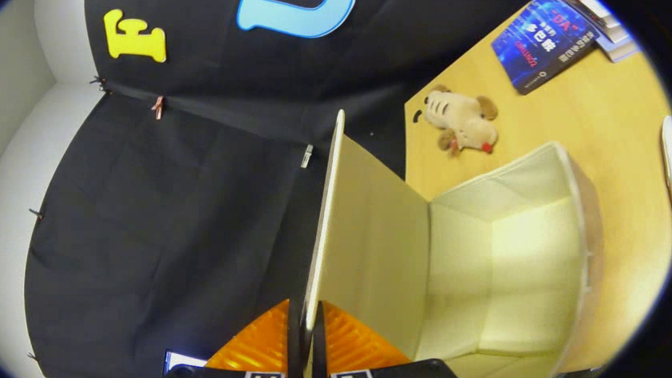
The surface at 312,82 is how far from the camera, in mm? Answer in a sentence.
The camera is 880 mm from the surface at 312,82.
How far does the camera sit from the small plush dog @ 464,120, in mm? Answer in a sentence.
Its depth is about 485 mm.
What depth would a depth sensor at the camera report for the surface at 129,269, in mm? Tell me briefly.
Around 712 mm.
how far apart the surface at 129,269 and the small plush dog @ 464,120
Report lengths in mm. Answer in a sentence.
It's about 1178 mm.
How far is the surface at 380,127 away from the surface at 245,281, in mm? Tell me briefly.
About 887 mm.
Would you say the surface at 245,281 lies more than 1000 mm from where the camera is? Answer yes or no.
no
